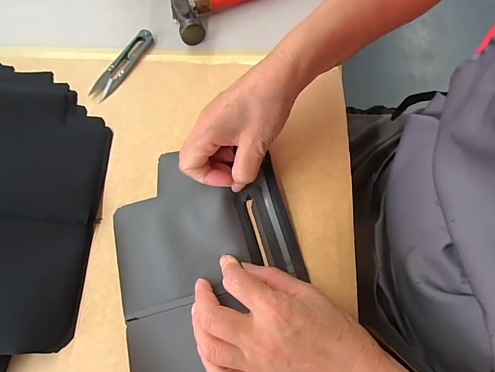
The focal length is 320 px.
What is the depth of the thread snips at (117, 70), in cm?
37.5
